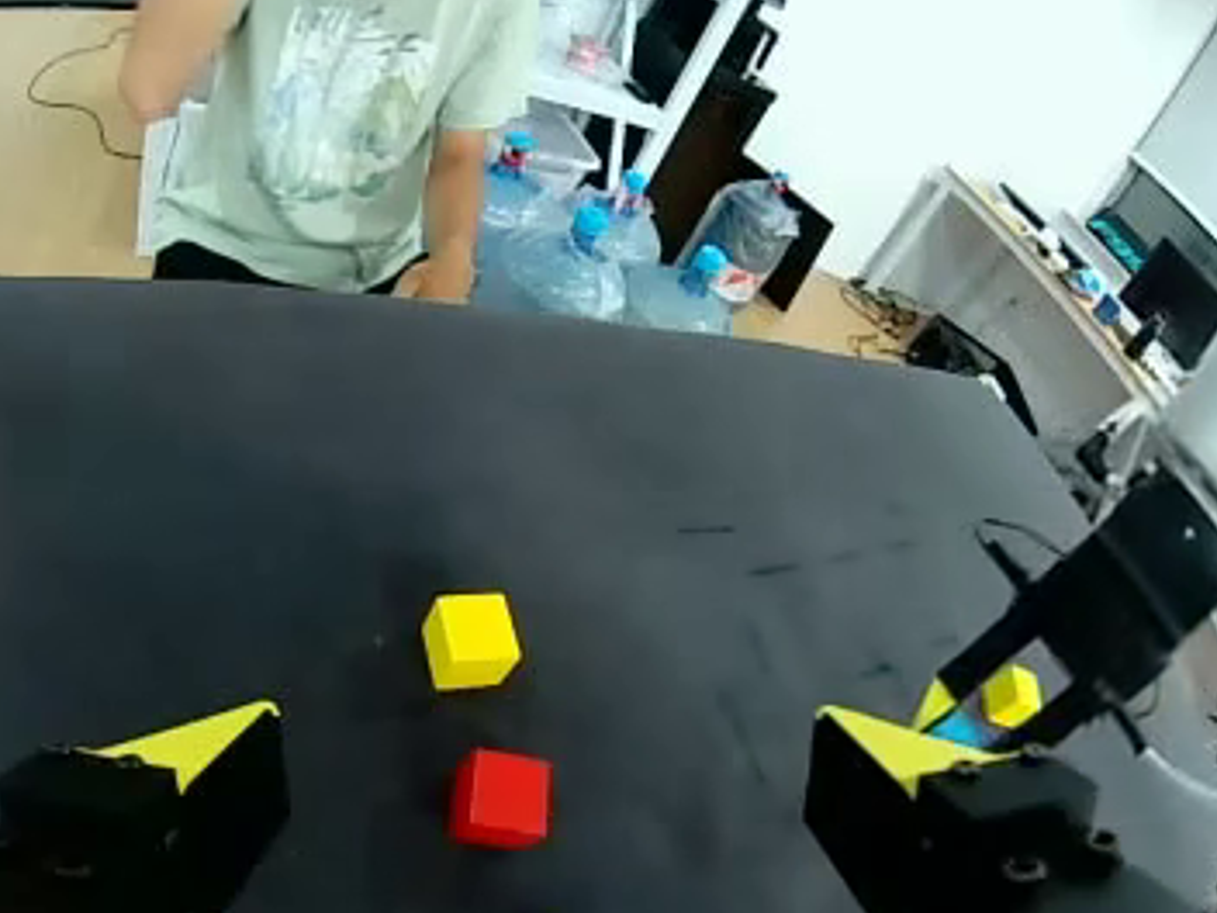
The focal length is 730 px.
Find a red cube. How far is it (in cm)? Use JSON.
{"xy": [499, 800], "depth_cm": 24.4}
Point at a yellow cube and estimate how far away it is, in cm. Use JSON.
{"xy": [468, 634], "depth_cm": 28.5}
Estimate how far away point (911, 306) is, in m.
3.091
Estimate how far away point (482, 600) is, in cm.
29.9
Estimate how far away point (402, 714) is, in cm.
28.1
